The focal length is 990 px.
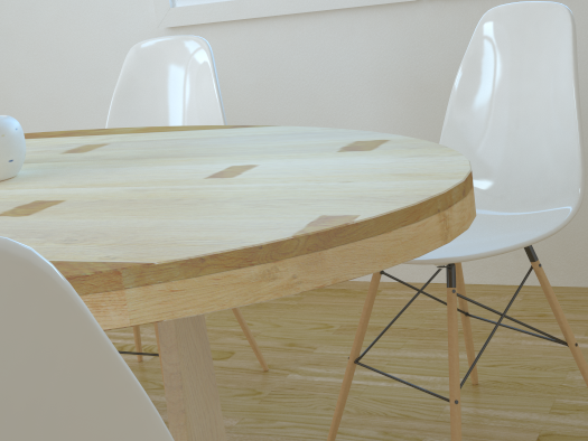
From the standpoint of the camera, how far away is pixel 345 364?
265 cm

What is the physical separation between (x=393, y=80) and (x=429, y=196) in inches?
74.2

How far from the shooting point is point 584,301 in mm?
2872

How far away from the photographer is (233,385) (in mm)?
2602

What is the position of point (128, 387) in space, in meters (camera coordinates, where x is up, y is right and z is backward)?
(-0.11, -0.11, -0.64)

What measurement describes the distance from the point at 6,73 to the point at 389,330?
1.84m

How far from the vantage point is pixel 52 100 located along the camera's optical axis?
3665 millimetres

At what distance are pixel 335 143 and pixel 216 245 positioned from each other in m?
0.60

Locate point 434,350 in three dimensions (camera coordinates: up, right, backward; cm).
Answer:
(-34, 37, -266)

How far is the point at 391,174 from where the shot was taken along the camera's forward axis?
1387mm

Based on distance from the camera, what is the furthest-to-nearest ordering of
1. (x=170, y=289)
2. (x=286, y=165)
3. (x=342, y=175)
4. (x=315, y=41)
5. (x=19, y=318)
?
(x=315, y=41) > (x=286, y=165) > (x=342, y=175) > (x=170, y=289) > (x=19, y=318)

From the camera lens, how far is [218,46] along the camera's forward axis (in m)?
3.30

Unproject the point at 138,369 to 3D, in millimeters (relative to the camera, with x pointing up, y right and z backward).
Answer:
(-411, -431, -2791)

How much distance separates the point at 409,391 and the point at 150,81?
3.43ft

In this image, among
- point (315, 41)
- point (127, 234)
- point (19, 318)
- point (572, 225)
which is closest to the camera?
point (19, 318)

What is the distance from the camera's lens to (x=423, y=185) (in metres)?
1.29

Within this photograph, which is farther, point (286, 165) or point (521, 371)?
point (521, 371)

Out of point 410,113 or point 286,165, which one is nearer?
point 286,165

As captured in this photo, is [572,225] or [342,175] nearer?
[342,175]

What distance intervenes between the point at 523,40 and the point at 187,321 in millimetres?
1012

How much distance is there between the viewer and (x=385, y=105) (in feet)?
10.2

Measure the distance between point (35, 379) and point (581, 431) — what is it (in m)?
1.74

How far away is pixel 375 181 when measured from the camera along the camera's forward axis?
1348 mm
